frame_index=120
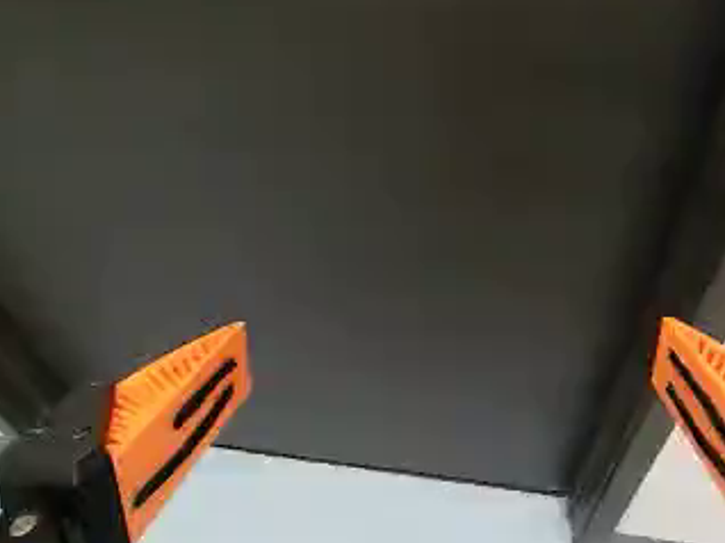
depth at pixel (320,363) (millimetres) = 854
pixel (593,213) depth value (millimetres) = 529
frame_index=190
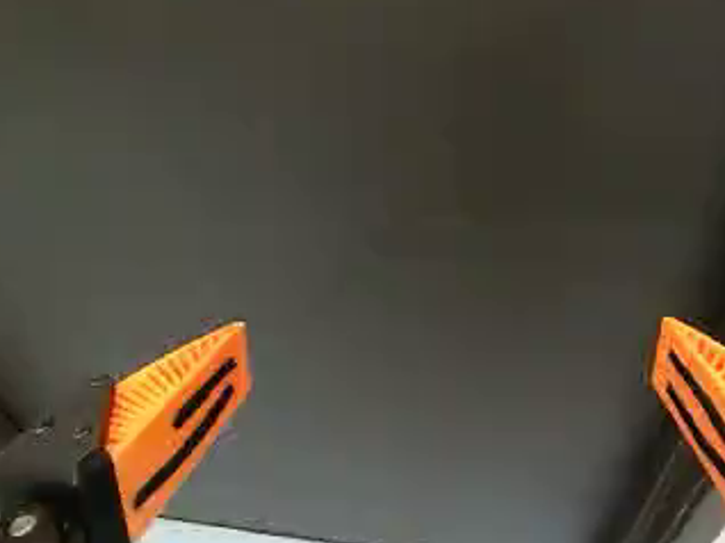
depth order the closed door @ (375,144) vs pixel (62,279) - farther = pixel (62,279)
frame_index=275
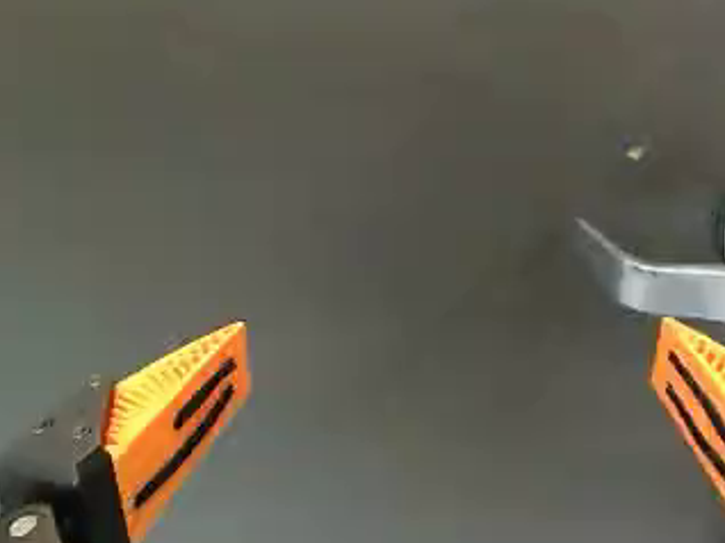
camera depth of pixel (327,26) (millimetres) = 268
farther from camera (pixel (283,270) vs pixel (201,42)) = pixel (283,270)
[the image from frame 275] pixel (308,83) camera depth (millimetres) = 286
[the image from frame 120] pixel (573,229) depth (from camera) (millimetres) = 551
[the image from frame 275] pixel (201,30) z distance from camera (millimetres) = 286
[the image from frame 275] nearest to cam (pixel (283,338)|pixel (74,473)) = pixel (74,473)
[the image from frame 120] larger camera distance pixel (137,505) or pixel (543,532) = pixel (543,532)
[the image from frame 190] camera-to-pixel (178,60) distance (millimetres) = 431
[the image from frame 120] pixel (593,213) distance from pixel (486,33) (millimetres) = 220
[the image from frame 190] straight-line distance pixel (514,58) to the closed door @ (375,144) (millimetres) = 132
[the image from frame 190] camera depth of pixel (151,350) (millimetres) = 731
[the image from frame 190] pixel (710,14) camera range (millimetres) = 306
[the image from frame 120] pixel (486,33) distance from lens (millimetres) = 423
